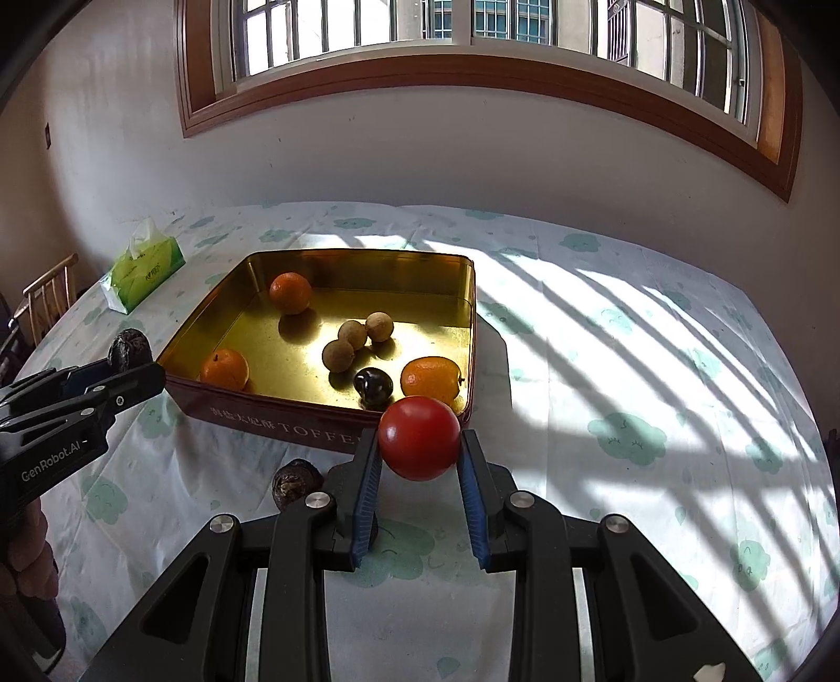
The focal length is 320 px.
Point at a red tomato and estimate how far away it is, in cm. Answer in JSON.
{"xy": [418, 429], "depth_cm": 10.4}
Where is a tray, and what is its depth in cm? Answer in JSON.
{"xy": [427, 294], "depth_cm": 31.5}
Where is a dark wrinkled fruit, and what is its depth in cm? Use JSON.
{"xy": [295, 479], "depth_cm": 16.4}
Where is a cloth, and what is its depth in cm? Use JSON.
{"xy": [634, 387], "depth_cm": 23.1}
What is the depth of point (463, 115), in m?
0.466
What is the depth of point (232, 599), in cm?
4.4
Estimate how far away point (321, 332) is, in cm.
28.3
